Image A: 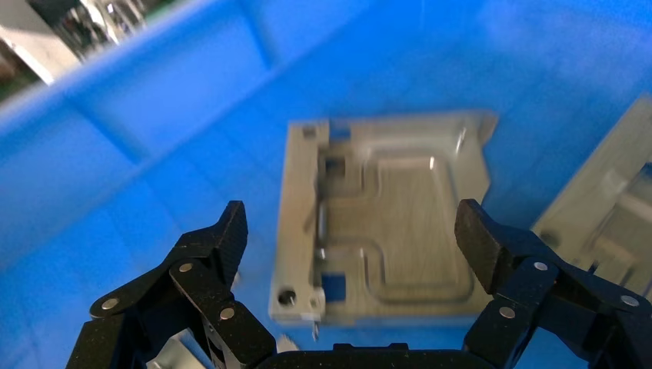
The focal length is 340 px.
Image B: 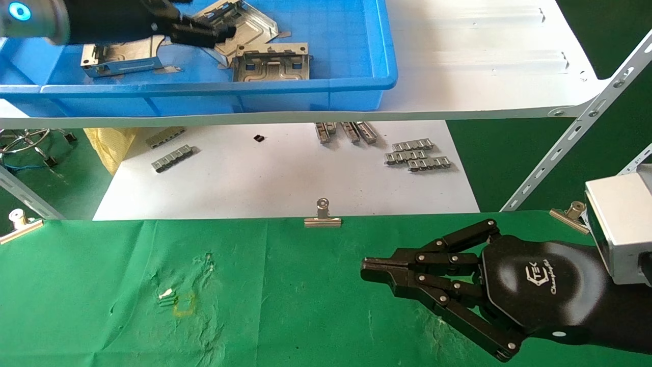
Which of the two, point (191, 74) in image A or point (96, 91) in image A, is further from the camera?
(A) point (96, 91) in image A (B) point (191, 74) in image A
(B) point (191, 74) in image A
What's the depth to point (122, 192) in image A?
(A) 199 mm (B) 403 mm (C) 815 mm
(B) 403 mm
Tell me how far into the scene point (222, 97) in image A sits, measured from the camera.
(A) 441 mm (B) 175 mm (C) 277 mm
(A) 441 mm
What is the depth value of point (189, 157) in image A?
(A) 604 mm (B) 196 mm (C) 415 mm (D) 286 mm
(C) 415 mm
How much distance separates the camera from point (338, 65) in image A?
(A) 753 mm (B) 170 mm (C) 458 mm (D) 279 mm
(C) 458 mm
